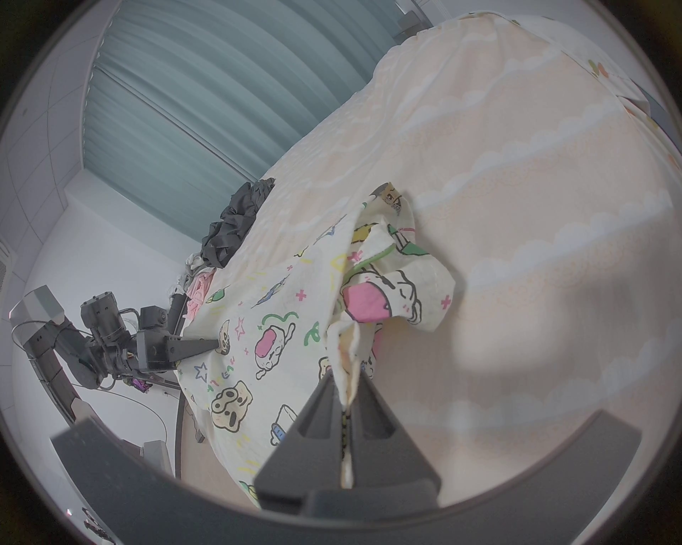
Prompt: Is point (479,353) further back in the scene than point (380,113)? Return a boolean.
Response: false

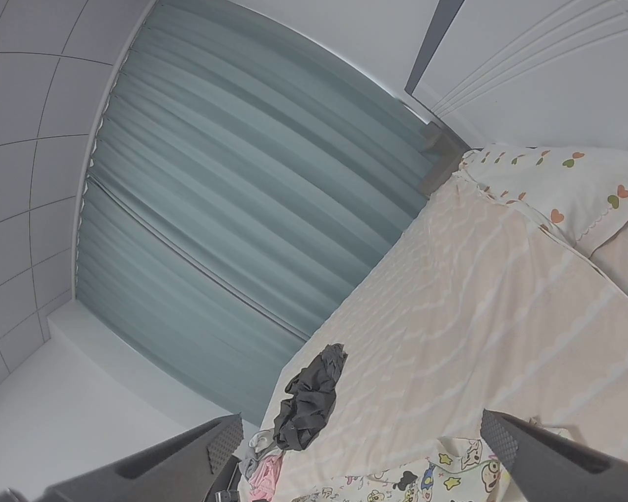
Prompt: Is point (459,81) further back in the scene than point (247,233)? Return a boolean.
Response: false

